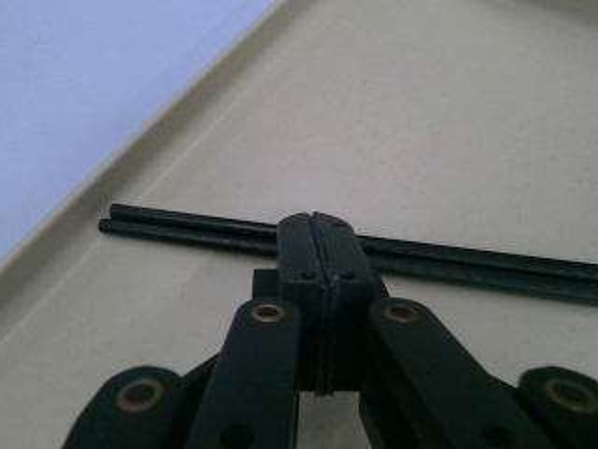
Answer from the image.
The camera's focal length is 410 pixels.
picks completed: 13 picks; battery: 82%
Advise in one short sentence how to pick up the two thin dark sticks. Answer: Grip both sticks together near the middle so they stay balanced.
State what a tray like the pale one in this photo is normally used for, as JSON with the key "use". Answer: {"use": "holding and carrying items"}
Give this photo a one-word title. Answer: Gripper
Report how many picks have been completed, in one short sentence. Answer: 13 picks have been completed.
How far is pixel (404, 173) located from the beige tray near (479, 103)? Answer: Roughly 3.9 cm.
